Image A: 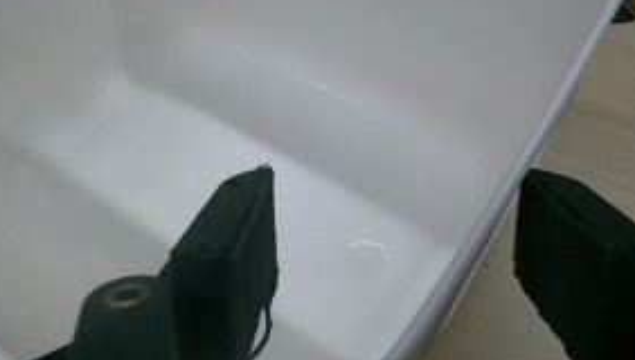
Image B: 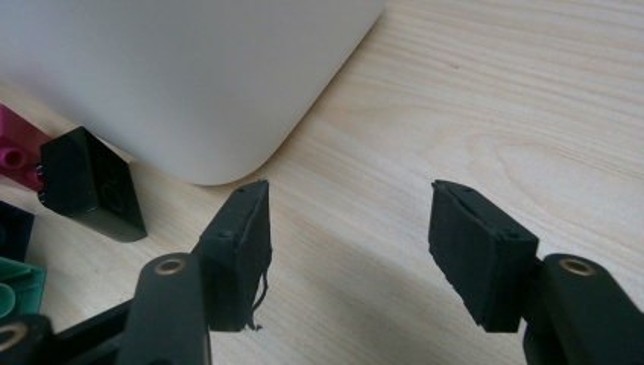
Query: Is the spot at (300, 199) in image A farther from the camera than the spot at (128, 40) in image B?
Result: Yes
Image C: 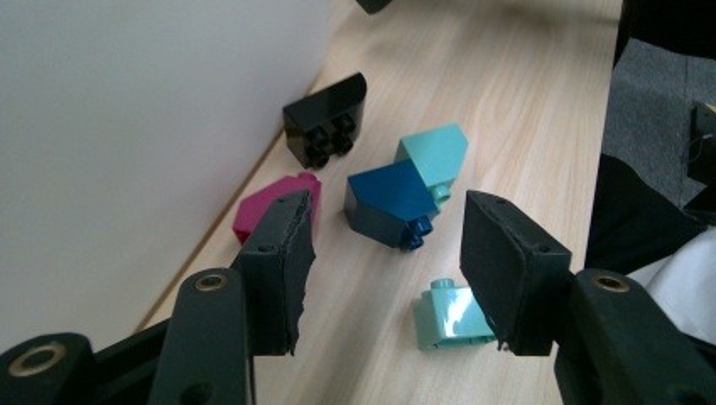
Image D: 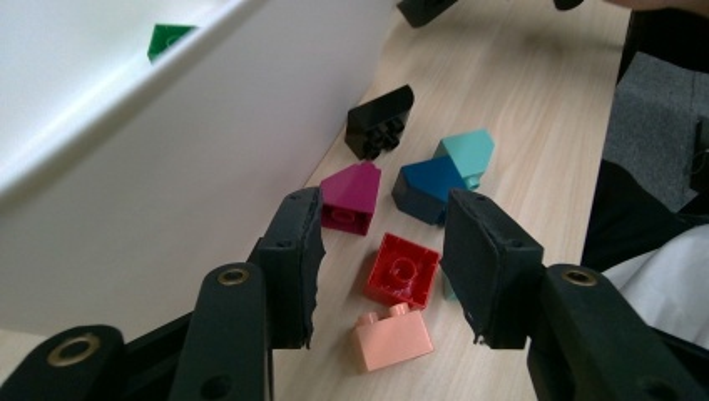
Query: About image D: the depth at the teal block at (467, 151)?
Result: About 21.8 cm
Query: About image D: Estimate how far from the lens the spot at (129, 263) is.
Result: About 9.8 cm
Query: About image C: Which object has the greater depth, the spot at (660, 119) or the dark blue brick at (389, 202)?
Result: The spot at (660, 119)
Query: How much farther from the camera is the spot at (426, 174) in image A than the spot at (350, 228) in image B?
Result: 10.6 cm
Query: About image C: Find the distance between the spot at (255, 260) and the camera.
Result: About 7.6 cm
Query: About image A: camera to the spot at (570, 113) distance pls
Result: About 26.3 cm
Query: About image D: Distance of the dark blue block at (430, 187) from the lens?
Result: About 20.3 cm
